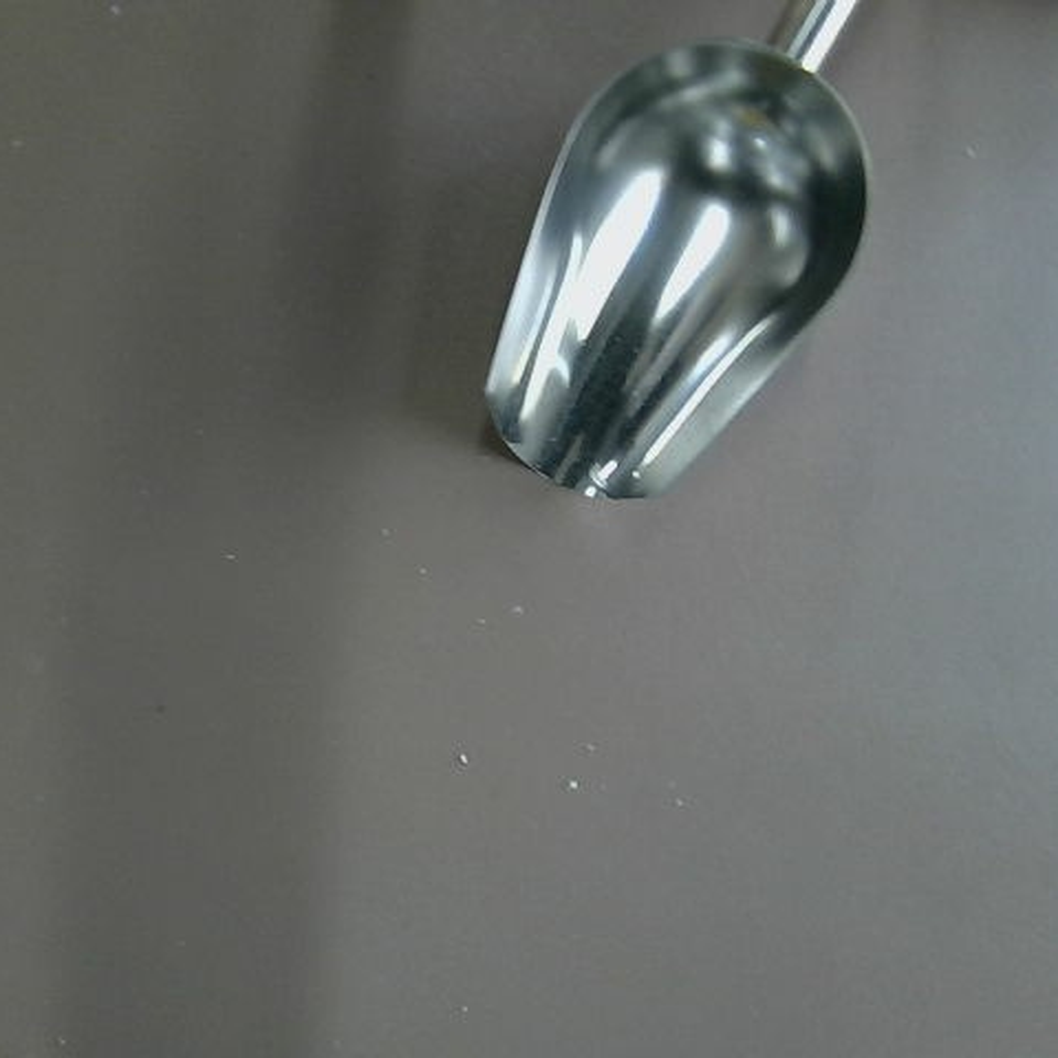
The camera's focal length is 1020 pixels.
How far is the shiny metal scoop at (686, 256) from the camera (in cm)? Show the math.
Real span ≈ 15.4 cm
Opposite edges: (597, 495), (765, 47)
Span in pixels = sqrt((765 - 597)^2 + (495 - 47)^2) = 478 px
Depth = focal length * real span / span in pixels = 1020 * 15.4 / 478 = 32.9 cm
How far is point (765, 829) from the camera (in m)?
0.363
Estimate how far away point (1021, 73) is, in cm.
36.4
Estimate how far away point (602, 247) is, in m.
0.339
